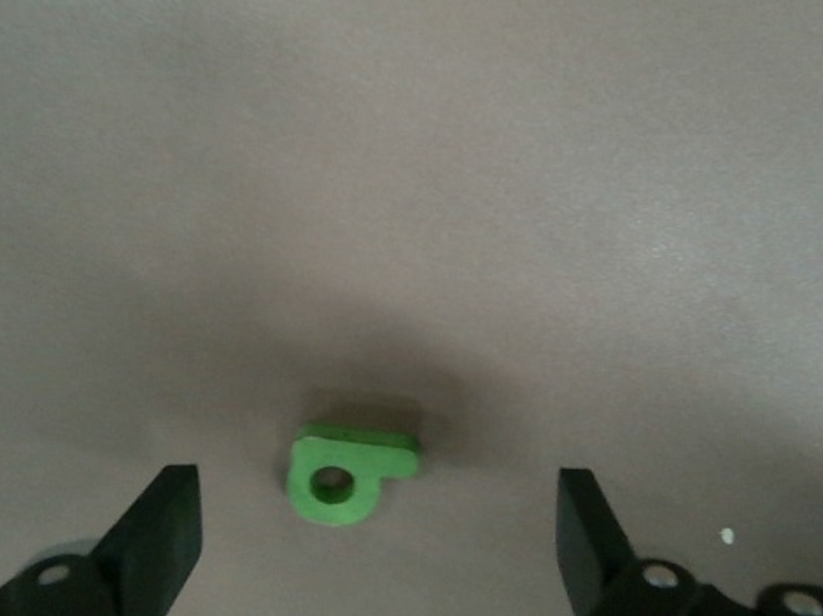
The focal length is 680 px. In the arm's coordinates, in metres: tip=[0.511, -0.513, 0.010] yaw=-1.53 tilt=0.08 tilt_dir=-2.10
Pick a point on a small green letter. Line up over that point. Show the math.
Small green letter: at (345, 468)
Spot straight below the gripper: (377, 500)
Error right in the picture ≈ -0.008 m
Error up in the picture ≈ 0.008 m
Picture right, in the arm's axes = (cos(yaw), sin(yaw)) = (cos(-1.53), sin(-1.53)) = (0.041, -0.999)
Picture up, in the arm's axes = (-sin(yaw), cos(yaw)) = (0.999, 0.041)
Move = error right · picture right + error up · picture up = -0.008 · (0.041, -0.999) + 0.008 · (0.999, 0.041) = (0.008, 0.008) m
New position = tip + move = (0.511, -0.513) + (0.008, 0.008) = (0.519, -0.505) m
Distance to move = √(0.008² + 0.008²) = 0.011 m
Already lined up (within 0.02 m)? 0.011 < 0.02, so yes
